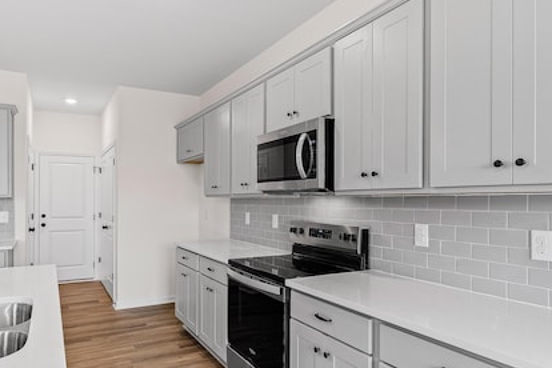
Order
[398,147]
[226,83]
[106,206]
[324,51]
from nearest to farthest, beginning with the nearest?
[398,147]
[324,51]
[226,83]
[106,206]

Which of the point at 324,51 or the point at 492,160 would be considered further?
the point at 324,51

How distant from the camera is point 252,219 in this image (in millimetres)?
3960

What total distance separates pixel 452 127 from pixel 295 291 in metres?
1.12

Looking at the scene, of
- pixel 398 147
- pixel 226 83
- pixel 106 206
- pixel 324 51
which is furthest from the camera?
pixel 106 206

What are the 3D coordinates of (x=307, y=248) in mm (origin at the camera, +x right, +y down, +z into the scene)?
(215, 475, 2896)

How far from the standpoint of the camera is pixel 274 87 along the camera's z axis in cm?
295

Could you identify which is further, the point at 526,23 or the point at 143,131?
the point at 143,131

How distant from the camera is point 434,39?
71.2 inches

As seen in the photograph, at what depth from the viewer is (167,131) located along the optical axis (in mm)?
4945

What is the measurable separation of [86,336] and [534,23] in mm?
4081

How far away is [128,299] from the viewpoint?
14.9 feet

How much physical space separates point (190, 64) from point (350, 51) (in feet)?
7.32

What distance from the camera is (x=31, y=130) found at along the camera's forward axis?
505cm

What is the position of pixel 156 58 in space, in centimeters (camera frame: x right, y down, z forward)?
(-117, -122, 377)

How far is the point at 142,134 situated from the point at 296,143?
9.29ft

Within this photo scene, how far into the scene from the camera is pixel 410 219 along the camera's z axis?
7.41ft

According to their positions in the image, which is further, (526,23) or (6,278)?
(6,278)

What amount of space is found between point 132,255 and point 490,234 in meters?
3.88

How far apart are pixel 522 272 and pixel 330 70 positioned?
1412 mm

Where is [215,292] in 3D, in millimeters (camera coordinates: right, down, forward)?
(-499, 876, 3108)

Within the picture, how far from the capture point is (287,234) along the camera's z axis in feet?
11.1

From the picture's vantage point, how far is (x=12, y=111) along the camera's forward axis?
3755mm
